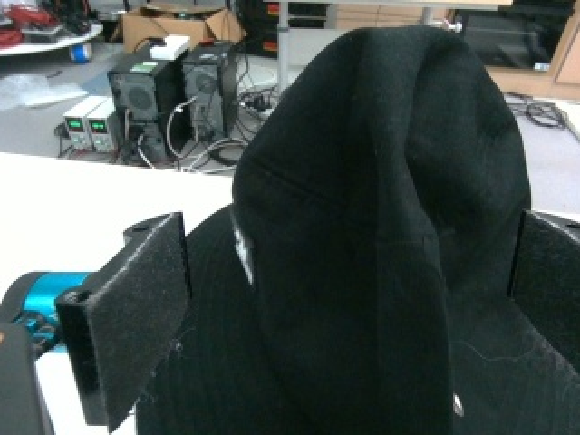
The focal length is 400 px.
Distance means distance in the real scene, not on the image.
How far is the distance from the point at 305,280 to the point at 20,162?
0.343 m

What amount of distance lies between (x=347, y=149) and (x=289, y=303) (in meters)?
0.069

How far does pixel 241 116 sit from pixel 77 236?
1707 mm

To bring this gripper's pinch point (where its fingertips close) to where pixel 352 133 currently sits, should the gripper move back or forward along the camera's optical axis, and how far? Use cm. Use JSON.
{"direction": "forward", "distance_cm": 3.0}

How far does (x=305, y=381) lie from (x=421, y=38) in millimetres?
145

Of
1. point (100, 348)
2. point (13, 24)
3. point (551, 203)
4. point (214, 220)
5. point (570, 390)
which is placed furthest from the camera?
point (13, 24)

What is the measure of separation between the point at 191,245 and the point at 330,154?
147mm

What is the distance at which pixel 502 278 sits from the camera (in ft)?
0.584

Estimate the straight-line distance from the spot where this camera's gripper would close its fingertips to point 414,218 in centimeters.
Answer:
2.4

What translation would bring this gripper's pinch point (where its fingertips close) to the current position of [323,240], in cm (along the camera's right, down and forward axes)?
(0.0, 0.3, 5.0)

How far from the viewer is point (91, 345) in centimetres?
6.4

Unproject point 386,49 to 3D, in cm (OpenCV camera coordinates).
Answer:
(3.5, -6.0, 14.0)

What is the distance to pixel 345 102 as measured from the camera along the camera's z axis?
14.4cm

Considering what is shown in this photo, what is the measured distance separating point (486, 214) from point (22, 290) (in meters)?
0.160

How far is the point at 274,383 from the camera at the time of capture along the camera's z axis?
0.174 m

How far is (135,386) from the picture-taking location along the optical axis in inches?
3.01

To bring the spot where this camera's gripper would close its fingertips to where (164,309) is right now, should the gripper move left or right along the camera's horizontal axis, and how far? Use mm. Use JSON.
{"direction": "left", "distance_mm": 42}

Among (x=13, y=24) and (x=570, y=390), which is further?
(x=13, y=24)

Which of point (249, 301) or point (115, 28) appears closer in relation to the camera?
point (249, 301)

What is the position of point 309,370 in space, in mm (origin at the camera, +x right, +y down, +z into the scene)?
(8, 63, 160)

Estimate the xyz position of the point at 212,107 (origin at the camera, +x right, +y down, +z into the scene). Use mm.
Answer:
(-311, -446, 1616)

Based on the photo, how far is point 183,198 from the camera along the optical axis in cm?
33.4

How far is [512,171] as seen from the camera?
17.6 cm

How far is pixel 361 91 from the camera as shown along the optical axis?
138 millimetres

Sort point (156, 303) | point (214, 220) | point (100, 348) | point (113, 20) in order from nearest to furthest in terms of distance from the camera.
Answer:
point (100, 348), point (156, 303), point (214, 220), point (113, 20)

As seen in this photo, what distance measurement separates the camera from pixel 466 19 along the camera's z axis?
200.5 centimetres

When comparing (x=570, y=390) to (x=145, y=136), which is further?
(x=145, y=136)
